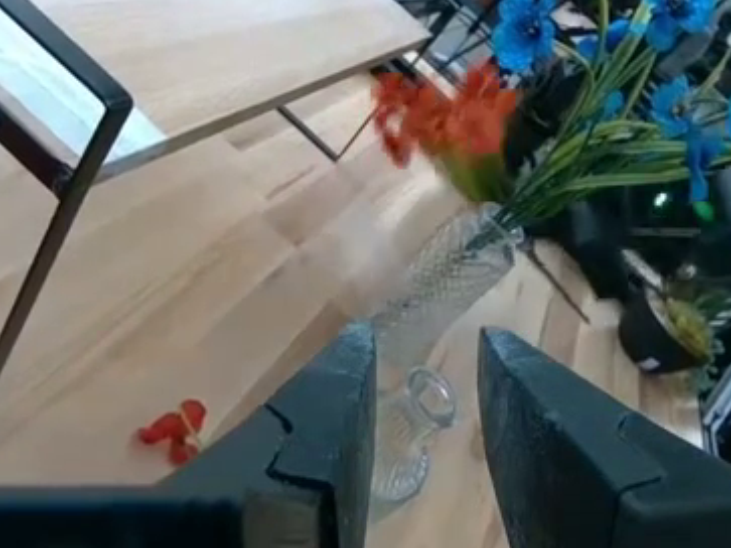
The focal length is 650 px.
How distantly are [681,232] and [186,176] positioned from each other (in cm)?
56.4

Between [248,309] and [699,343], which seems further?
[699,343]

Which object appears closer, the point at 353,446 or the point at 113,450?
the point at 353,446

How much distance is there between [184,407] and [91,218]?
5.33 inches

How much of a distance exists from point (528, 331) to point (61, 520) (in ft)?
2.01

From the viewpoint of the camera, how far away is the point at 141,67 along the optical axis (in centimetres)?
27.0

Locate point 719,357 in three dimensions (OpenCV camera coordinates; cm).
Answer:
(42.8, 10.1, 78.2)

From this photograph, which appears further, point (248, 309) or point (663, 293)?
point (663, 293)

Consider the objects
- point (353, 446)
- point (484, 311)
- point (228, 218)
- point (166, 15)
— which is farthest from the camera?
point (484, 311)

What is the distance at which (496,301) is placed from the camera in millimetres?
624

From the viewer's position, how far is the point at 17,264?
34.9 cm

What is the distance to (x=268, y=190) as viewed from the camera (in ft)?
1.71

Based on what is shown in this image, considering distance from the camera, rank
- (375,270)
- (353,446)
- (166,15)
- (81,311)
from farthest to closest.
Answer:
(375,270) → (81,311) → (166,15) → (353,446)

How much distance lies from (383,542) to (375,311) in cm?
18.0

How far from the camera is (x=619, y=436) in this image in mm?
69

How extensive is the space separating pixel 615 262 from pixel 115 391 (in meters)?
0.62

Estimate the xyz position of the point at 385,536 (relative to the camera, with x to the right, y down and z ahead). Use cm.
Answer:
(1.2, 15.0, 37.9)

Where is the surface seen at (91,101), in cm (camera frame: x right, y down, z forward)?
(-8.3, -5.3, 19.8)

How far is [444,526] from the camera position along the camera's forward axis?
409 millimetres

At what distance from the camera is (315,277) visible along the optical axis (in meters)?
0.49

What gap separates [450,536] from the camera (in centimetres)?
40.8

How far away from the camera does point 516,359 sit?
91mm

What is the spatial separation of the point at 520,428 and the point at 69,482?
27.3cm
